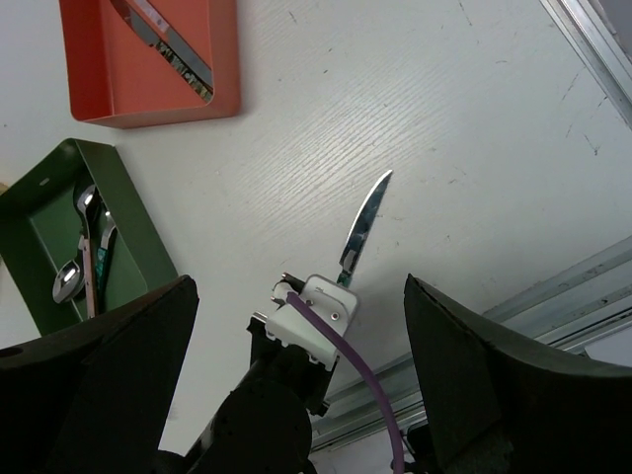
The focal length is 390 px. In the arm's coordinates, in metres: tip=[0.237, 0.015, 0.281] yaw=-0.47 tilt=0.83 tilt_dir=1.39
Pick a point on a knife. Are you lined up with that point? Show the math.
Knife: at (358, 234)
Where the gripper would land if it went straight down: (386, 234)
Gap right in the picture ~ -0.029 m
Gap up in the picture ~ -0.001 m
Picture right, in the arm's axes = (cos(yaw), sin(yaw)) = (cos(-0.47), sin(-0.47)) = (0.892, -0.453)
Picture up, in the arm's axes = (-sin(yaw), cos(yaw)) = (0.453, 0.892)
Move = gap right * picture right + gap up * picture up = -0.029 * (0.892, -0.453) + (-0.001) * (0.453, 0.892) = (-0.026, 0.012) m
Target = tip + move = (0.237, 0.015) + (-0.026, 0.012) = (0.211, 0.027) m
Length of the move = sqrt((-0.026)**2 + 0.012**2) = 0.029 m
Lined up (within 0.02 m)? 0.029 >= 0.02, so no
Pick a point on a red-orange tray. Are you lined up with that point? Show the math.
Red-orange tray: at (123, 86)
Where the gripper would land if it went straight down: (386, 234)
Gap right in the picture ~ -0.323 m
Gap up in the picture ~ 0.172 m
Picture right, in the arm's axes = (cos(yaw), sin(yaw)) = (cos(-0.47), sin(-0.47)) = (0.892, -0.453)
Picture up, in the arm's axes = (-sin(yaw), cos(yaw)) = (0.453, 0.892)
Move = gap right * picture right + gap up * picture up = -0.323 * (0.892, -0.453) + 0.172 * (0.453, 0.892) = (-0.210, 0.300) m
Target = tip + move = (0.237, 0.015) + (-0.210, 0.300) = (0.027, 0.315) m
Length of the move = sqrt((-0.210)**2 + 0.300**2) = 0.366 m
Lined up (within 0.02 m)? 0.366 >= 0.02, so no
